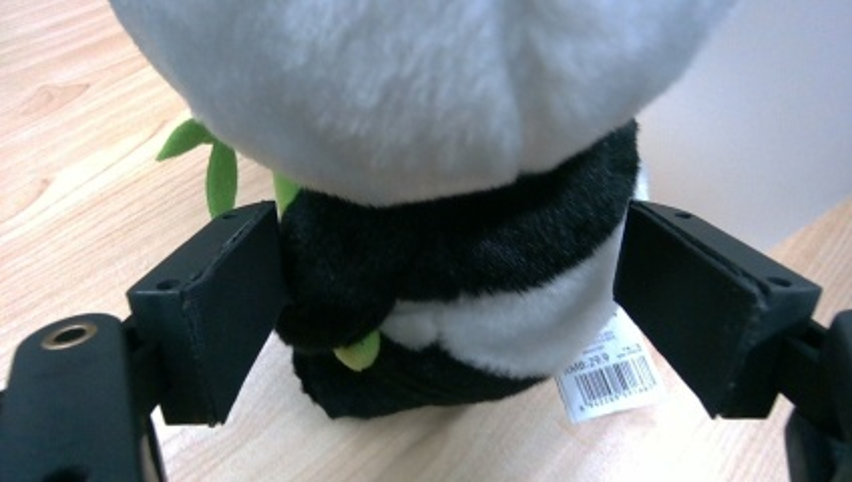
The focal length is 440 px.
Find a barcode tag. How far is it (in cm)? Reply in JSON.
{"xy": [611, 380], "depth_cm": 17.3}
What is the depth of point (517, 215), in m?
0.099
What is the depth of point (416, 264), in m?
0.101
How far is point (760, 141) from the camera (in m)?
0.152
